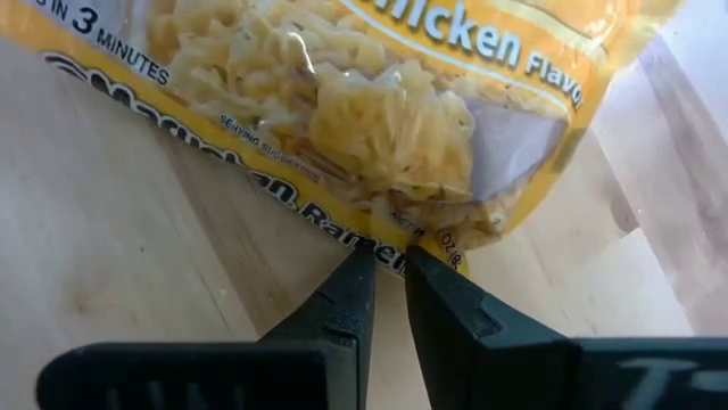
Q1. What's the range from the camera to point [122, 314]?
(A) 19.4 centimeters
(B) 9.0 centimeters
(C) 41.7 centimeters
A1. B

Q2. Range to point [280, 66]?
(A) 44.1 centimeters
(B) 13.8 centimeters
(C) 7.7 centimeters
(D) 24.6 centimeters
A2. C

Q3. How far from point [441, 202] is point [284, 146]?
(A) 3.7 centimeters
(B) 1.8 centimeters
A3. A

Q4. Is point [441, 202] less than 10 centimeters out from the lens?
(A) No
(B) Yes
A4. B

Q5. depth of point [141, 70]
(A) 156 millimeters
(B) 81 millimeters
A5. B

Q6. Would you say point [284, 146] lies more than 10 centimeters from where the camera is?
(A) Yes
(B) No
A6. B

